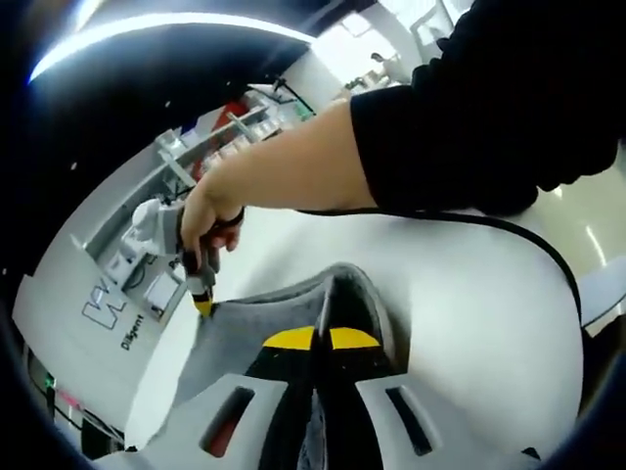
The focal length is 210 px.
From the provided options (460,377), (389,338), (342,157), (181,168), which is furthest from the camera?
(181,168)

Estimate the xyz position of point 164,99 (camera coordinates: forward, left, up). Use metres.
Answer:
(1.820, 2.095, 1.855)

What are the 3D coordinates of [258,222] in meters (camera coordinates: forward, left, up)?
(0.640, 0.183, 0.035)

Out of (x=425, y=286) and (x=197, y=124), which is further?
(x=197, y=124)

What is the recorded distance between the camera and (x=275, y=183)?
0.189m

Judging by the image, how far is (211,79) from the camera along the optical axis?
244.3 centimetres

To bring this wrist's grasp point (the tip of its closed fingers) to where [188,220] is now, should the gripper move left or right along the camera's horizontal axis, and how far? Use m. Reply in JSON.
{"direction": "left", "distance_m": 0.158}

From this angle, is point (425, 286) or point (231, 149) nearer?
point (425, 286)

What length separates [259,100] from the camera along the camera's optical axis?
3.848 m

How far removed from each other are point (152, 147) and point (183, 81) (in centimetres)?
116.8

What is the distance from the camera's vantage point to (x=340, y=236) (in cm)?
24.2

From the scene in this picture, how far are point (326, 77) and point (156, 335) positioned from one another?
6100mm

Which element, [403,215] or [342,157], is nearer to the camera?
[342,157]

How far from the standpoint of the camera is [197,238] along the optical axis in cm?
23.7

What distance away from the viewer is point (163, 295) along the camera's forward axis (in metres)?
1.712

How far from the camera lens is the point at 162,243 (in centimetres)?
21.6

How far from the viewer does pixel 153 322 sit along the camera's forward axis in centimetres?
134.6

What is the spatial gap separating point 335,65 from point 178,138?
4079mm

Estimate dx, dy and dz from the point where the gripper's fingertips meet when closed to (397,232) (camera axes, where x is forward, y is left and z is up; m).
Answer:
(0.055, -0.077, 0.052)

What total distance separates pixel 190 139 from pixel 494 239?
126.45 inches

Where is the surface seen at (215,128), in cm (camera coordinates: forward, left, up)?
(342.6, 202.1, 210.5)

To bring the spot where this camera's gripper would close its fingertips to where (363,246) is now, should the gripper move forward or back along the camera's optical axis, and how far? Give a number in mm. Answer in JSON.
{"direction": "forward", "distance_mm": 76}

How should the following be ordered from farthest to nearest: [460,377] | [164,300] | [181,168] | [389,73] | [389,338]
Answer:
[389,73], [181,168], [164,300], [389,338], [460,377]

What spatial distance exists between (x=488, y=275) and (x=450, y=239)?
0.046m

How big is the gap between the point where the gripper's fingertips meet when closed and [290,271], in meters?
0.148

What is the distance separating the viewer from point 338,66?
3.855 meters

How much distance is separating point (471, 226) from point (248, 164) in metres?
0.206
